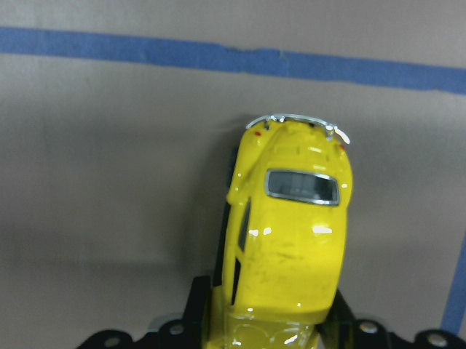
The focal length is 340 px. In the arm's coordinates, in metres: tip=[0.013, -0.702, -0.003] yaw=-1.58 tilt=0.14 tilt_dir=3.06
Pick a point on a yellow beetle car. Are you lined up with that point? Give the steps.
Yellow beetle car: at (282, 249)
Where the gripper would land: (260, 292)
Offset right in the image ≈ 0.005 m
Offset up in the image ≈ 0.043 m
Image right, in the arm's axes = (cos(yaw), sin(yaw)) = (cos(-1.58), sin(-1.58)) = (-0.009, -1.000)
Image up, in the arm's axes = (-sin(yaw), cos(yaw)) = (1.000, -0.009)
Move = offset right × image right + offset up × image up = 0.005 × (-0.009, -1.000) + 0.043 × (1.000, -0.009) = (0.043, -0.005) m
Goal = tip + move = (0.013, -0.702) + (0.043, -0.005) = (0.056, -0.707) m
Distance to move = √(0.043² + (-0.005)²) = 0.043 m
Lined up (within 0.02 m)? 0.043 ≥ 0.02, so no
